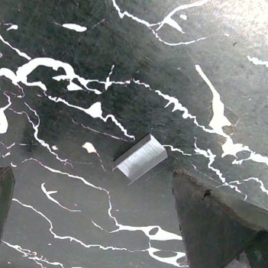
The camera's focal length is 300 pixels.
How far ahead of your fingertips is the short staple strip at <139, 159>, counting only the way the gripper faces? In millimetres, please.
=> 11 millimetres
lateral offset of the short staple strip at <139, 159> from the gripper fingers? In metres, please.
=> Right 0.025 metres
